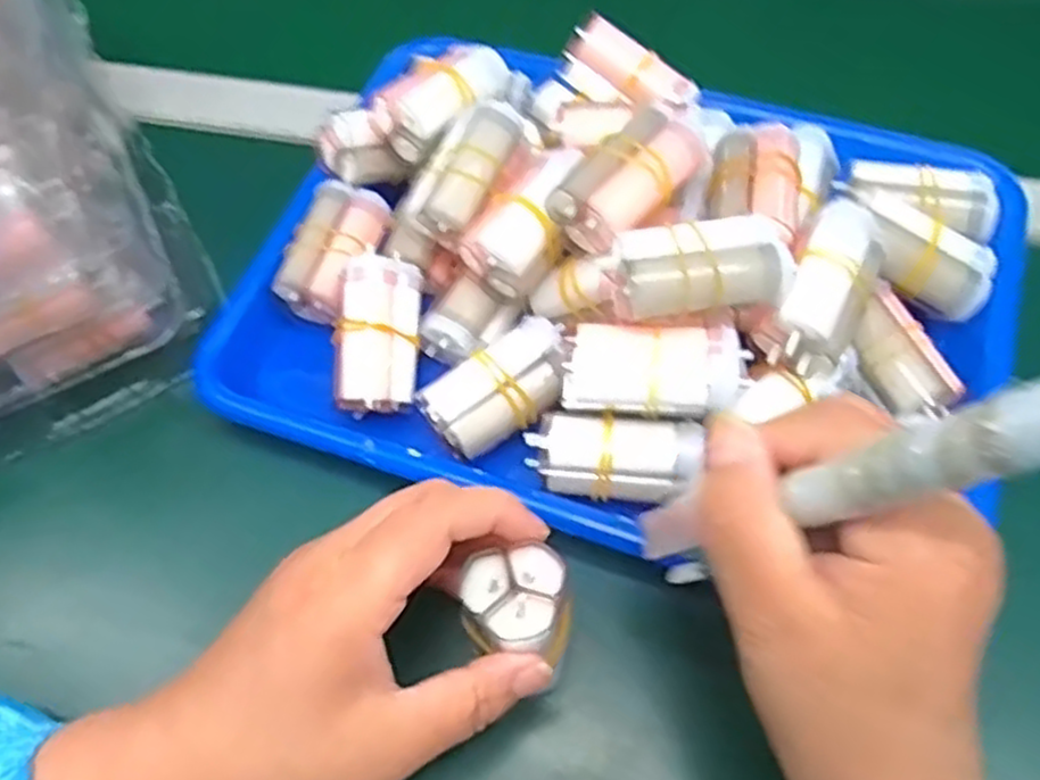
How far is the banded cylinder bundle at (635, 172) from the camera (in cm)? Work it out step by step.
Edge pixels: (562, 235), (690, 126)
Actual span ≈ 6.9 cm
Span in pixels = √((690 - 562)² + (235 - 126)²) = 168 px
Focal length ≈ 830 px
Distance = focal length × actual span / span in pixels = 830 × 6.9 / 168 = 34.1 cm
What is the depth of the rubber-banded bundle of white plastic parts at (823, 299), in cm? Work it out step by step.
Edge pixels: (863, 208), (794, 371)
Actual span ≈ 7.2 cm
Span in pixels = √((863 - 794)² + (371 - 208)²) = 177 px
Distance = focal length × actual span / span in pixels = 830 × 7.2 / 177 = 33.8 cm
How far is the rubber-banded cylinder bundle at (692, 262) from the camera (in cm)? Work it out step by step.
Edge pixels: (614, 280), (794, 261)
Actual span ≈ 6.8 cm
Span in pixels = √((794 - 614)² + (280 - 261)²) = 181 px
Distance = focal length × actual span / span in pixels = 830 × 6.8 / 181 = 31.2 cm
